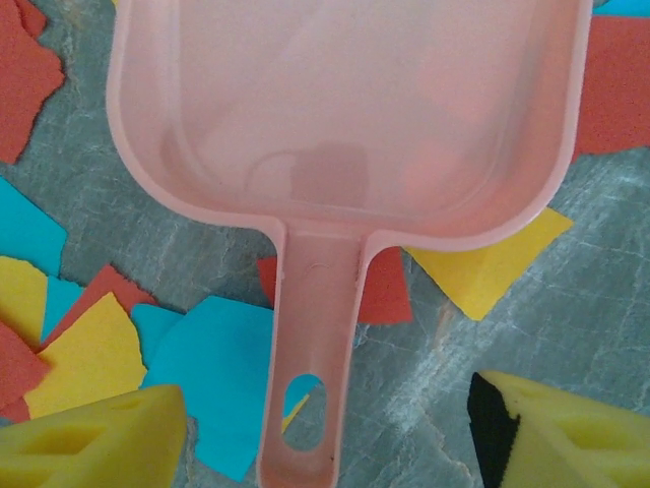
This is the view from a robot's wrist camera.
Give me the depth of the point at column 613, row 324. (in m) About 0.15 m.
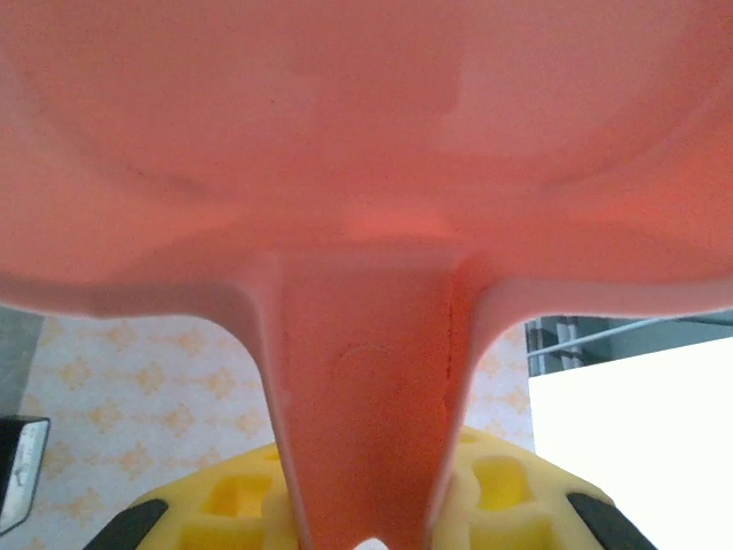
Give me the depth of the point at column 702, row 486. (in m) About 1.17 m.
